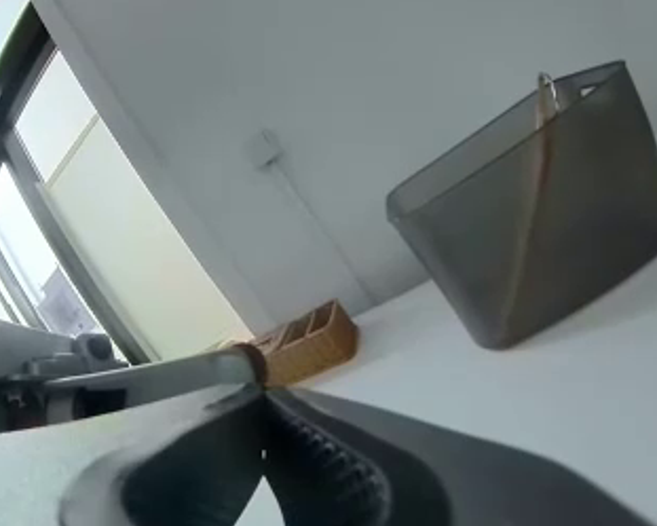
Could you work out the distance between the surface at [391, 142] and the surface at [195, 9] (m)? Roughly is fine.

About 0.68 m.

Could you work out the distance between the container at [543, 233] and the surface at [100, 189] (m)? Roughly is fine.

About 1.68 m.

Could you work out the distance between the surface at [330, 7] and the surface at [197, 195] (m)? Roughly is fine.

About 0.65 m.

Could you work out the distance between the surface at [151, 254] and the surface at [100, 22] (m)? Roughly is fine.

About 1.01 m.

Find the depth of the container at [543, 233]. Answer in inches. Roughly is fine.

Roughly 14 in.

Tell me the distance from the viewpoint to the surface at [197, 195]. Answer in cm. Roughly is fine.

Maybe 88 cm.

